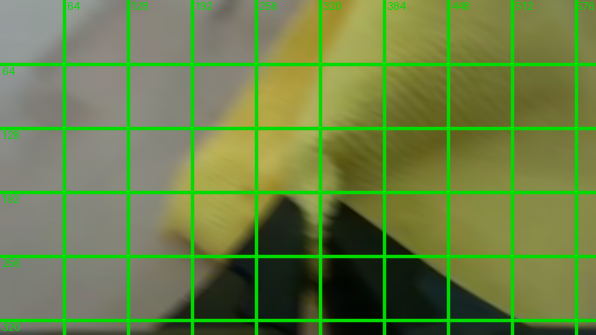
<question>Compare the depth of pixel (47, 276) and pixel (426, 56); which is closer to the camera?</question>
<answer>Pixel (426, 56)</answer>
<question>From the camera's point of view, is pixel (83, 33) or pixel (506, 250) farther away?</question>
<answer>Pixel (83, 33)</answer>
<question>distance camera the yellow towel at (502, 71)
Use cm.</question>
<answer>11.0 cm</answer>
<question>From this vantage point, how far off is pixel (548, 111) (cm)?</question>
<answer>11.7 cm</answer>
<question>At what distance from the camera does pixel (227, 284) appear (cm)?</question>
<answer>6.9 cm</answer>
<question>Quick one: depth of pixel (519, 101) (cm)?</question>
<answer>11.4 cm</answer>
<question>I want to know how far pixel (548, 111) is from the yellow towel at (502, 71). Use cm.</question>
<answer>1.6 cm</answer>
